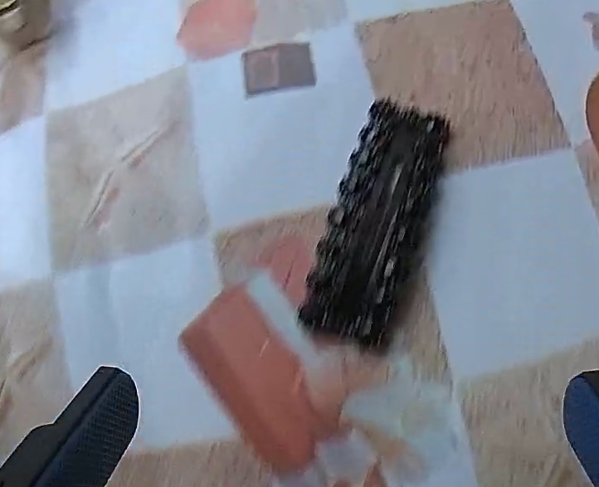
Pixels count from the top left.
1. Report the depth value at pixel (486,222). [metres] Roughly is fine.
0.16 m
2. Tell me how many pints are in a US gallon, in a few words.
8 pints
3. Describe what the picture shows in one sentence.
A black, bead-edged hair clip lies on a checkered tablecloth with printed designs, between the two open fingers of a gripper.
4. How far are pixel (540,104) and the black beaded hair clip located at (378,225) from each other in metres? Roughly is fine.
0.08 m
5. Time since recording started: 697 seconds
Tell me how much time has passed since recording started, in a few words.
697 seconds
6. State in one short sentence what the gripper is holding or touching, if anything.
The gripper is not holding or touching anything.
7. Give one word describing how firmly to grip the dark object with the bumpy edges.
Gently
